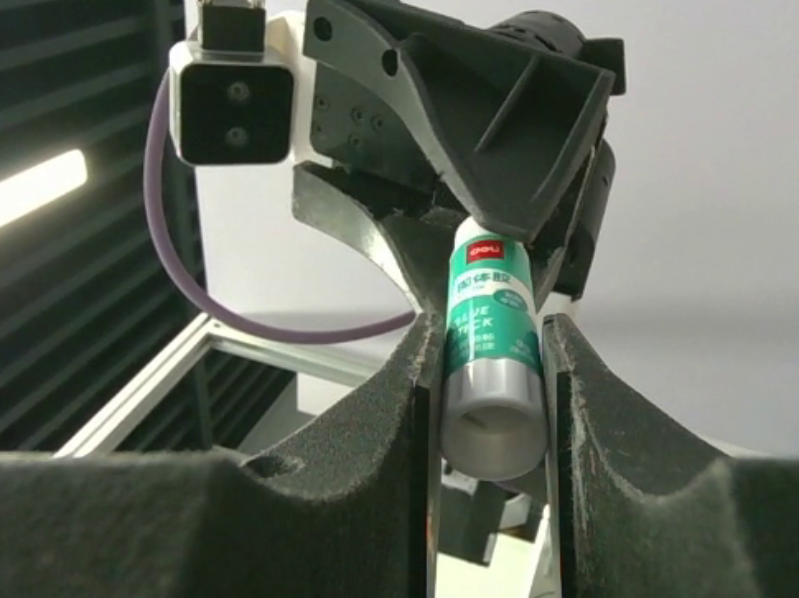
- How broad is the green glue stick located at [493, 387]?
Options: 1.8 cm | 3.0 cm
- 1.8 cm
